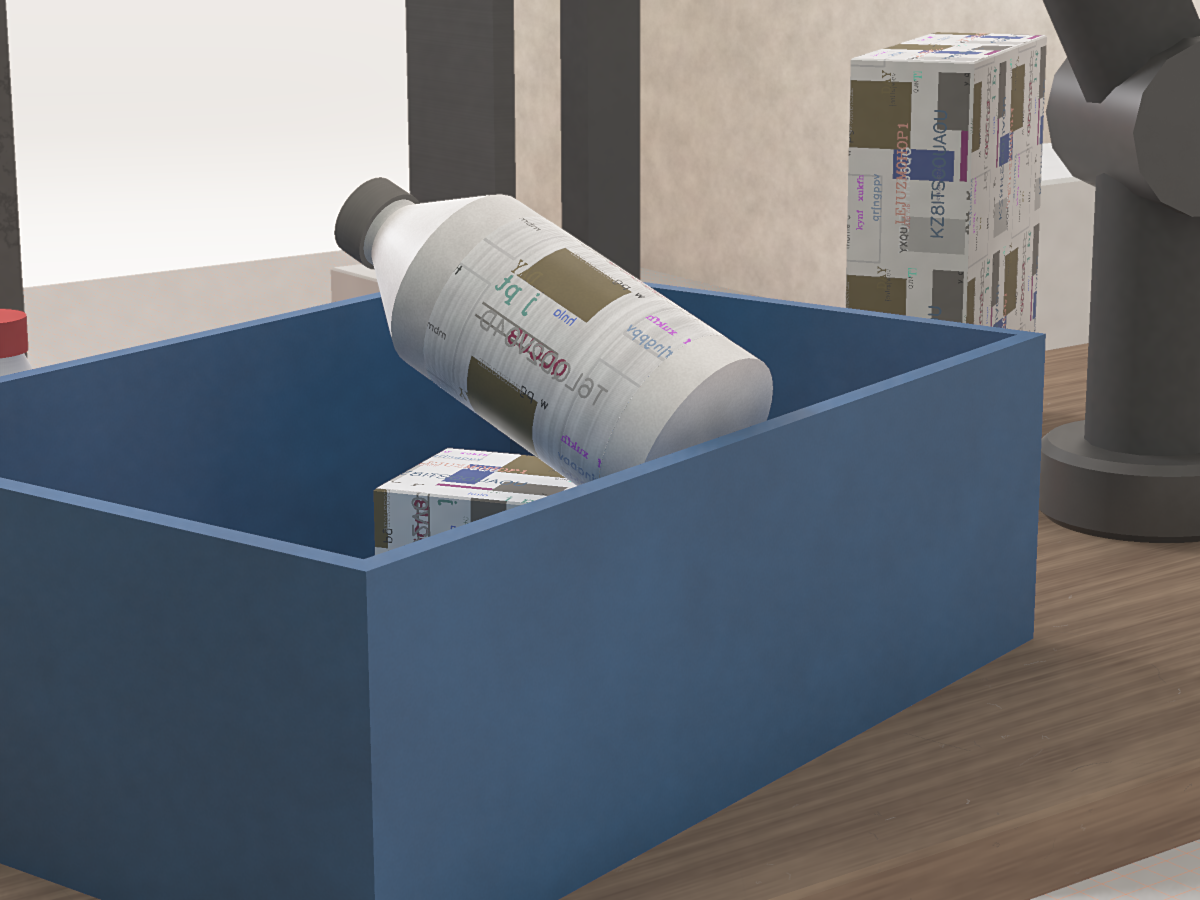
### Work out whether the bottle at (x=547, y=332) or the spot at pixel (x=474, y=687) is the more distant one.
the bottle at (x=547, y=332)

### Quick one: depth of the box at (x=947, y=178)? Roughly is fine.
~1170 millimeters

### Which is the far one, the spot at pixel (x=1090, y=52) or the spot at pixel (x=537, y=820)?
the spot at pixel (x=1090, y=52)

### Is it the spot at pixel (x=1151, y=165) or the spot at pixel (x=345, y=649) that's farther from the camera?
the spot at pixel (x=1151, y=165)

